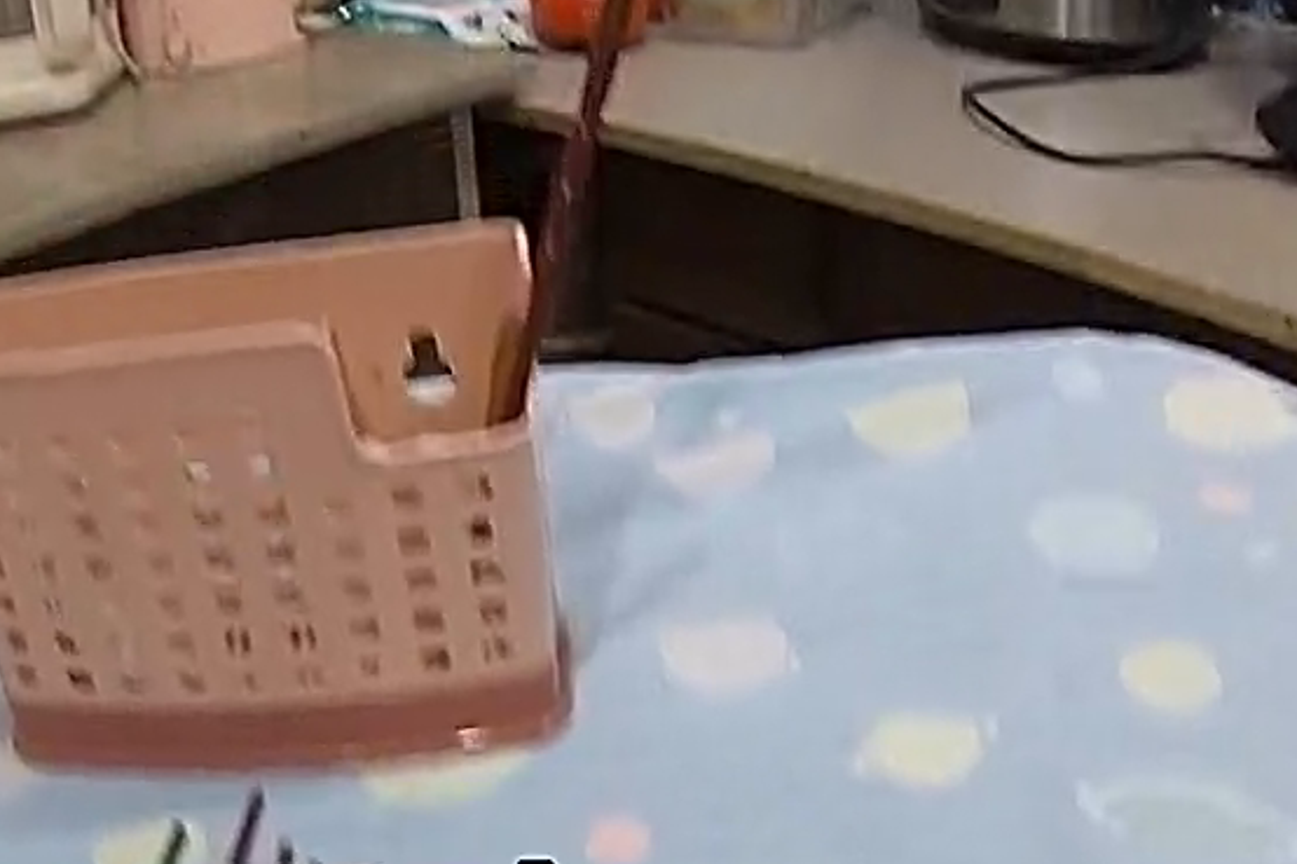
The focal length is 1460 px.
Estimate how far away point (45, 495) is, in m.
0.417
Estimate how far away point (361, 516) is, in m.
0.413
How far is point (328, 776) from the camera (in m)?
0.453
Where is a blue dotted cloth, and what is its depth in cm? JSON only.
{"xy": [1035, 769], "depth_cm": 40.5}
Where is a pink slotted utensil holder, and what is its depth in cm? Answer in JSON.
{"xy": [242, 525], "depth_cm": 41.5}
